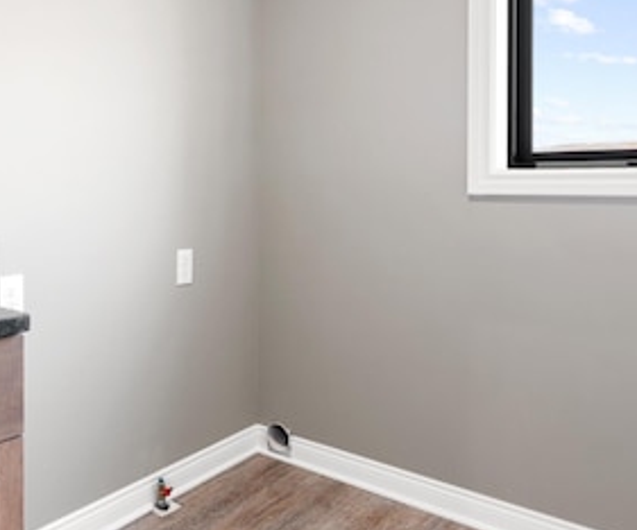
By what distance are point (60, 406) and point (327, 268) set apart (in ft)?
3.62

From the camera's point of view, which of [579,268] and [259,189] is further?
[259,189]

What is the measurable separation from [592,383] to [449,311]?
0.43m

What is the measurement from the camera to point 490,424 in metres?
2.32

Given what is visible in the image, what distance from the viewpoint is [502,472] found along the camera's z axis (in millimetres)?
2321

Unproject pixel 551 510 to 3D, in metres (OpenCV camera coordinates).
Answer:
(0.65, 0.71, 2.26)

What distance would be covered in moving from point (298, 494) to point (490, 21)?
1693mm

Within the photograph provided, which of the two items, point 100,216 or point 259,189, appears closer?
point 100,216

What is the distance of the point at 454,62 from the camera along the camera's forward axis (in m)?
2.22

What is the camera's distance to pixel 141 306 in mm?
2159

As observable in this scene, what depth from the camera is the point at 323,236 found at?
2549mm

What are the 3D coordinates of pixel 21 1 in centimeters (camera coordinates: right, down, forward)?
(-81, -73, 164)

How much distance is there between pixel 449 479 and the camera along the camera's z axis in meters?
2.41

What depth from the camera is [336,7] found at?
2417mm

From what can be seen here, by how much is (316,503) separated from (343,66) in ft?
5.01

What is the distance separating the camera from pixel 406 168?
2.36m

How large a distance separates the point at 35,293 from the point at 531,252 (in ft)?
4.88

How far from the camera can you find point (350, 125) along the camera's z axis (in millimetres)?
2442

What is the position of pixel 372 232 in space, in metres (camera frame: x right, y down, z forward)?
(0.17, -0.13, 2.44)

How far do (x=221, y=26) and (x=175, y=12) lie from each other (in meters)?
0.25

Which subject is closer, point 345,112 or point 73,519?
point 73,519
